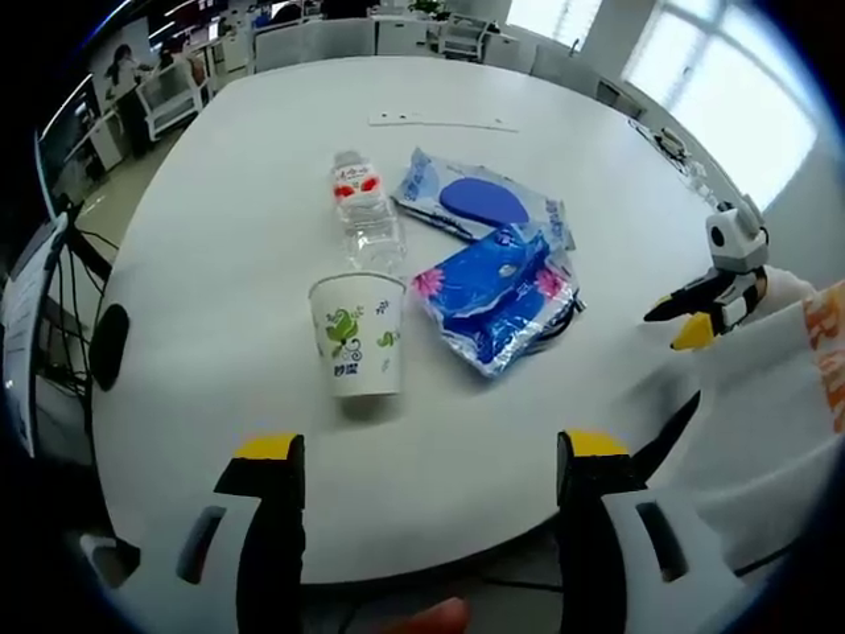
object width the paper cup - 5.7 cm.
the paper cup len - 8.0 cm.
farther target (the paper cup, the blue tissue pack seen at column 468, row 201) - The blue tissue pack.
